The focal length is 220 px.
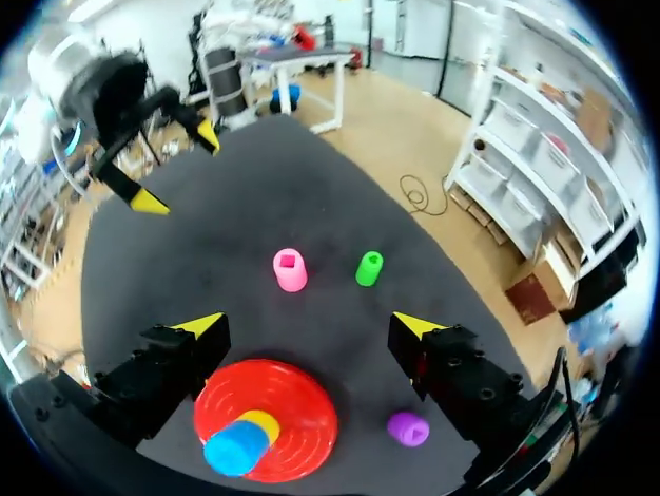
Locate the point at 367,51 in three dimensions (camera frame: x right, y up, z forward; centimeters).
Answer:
(78.7, 369.1, 293.8)

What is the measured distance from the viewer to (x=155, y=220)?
348 millimetres

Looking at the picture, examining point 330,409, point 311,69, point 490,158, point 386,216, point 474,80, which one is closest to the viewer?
point 330,409

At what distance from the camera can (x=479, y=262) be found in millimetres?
1163

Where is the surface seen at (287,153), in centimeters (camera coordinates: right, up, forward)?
(-8.9, 20.1, 43.9)

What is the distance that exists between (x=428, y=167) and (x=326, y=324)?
1690mm

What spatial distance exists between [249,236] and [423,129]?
2236 millimetres

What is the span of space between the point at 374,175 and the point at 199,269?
55.71 inches

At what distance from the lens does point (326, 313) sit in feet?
0.909

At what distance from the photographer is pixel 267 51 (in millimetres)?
1286

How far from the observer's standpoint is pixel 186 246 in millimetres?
321

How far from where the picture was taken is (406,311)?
27.8cm

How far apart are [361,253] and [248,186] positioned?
244 mm

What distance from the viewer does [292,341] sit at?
0.257 m

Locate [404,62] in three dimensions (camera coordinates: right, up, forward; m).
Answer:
(1.351, 3.150, 2.686)

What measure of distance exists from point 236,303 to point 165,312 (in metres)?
0.126

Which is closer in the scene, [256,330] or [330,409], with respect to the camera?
[330,409]

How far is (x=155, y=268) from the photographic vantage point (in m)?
0.296

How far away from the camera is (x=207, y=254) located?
314mm

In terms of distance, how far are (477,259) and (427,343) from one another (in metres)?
1.409

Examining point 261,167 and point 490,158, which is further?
point 490,158

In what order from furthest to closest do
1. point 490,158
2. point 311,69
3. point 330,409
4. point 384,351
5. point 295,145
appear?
point 311,69
point 490,158
point 295,145
point 384,351
point 330,409
